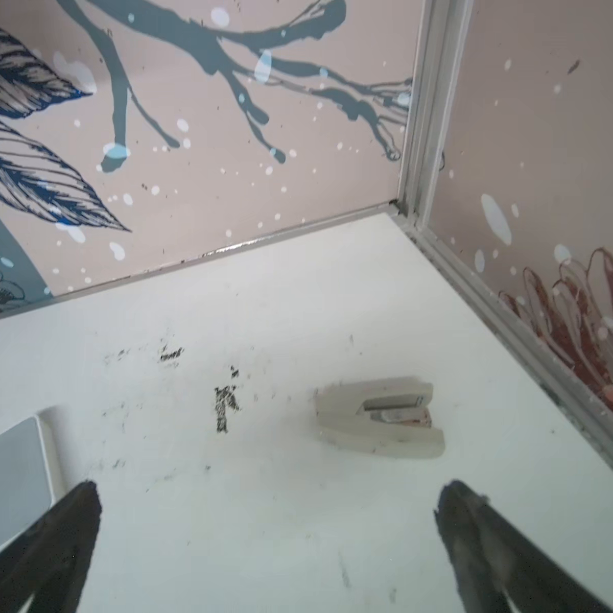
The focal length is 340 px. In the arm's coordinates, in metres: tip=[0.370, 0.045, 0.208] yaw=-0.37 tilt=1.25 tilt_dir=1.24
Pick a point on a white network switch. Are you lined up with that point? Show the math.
White network switch: at (5, 488)
Spot straight below the gripper: (304, 596)
Offset right in the picture ≈ -0.245 m
Offset up in the picture ≈ 0.069 m
Picture right, in the arm's axes = (cos(yaw), sin(yaw)) = (cos(-0.37), sin(-0.37)) = (0.932, -0.362)
Picture up, in the arm's axes = (-sin(yaw), cos(yaw)) = (0.362, 0.932)
Move = offset right × picture right + offset up × picture up = -0.245 × (0.932, -0.362) + 0.069 × (0.362, 0.932) = (-0.203, 0.153) m
New position = tip + move = (0.370, 0.045) + (-0.203, 0.153) = (0.167, 0.198) m
Distance to move = √((-0.203)² + 0.153²) = 0.254 m
Lined up (within 0.02 m)? 0.254 ≥ 0.02, so no
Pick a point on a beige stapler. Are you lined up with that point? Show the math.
Beige stapler: at (382, 420)
Spot straight below the gripper: (304, 596)
Offset right in the picture ≈ 0.074 m
Offset up in the picture ≈ 0.104 m
Picture right, in the arm's axes = (cos(yaw), sin(yaw)) = (cos(-0.37), sin(-0.37)) = (0.932, -0.362)
Picture up, in the arm's axes = (-sin(yaw), cos(yaw)) = (0.362, 0.932)
Move = offset right × picture right + offset up × picture up = 0.074 × (0.932, -0.362) + 0.104 × (0.362, 0.932) = (0.107, 0.070) m
New position = tip + move = (0.370, 0.045) + (0.107, 0.070) = (0.477, 0.115) m
Distance to move = √(0.107² + 0.070²) = 0.128 m
Lined up (within 0.02 m)? 0.128 ≥ 0.02, so no
